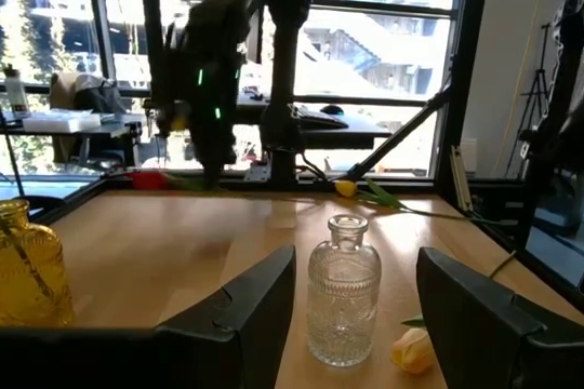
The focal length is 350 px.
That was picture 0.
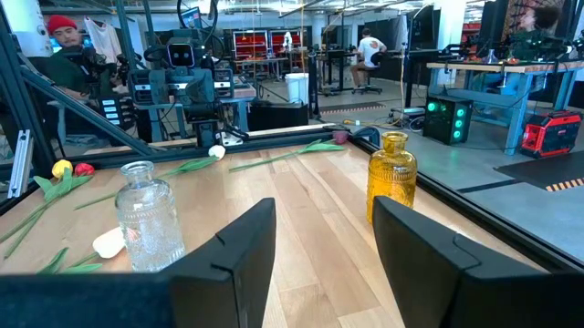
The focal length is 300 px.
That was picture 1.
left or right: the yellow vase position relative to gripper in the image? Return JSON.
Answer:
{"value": "right"}
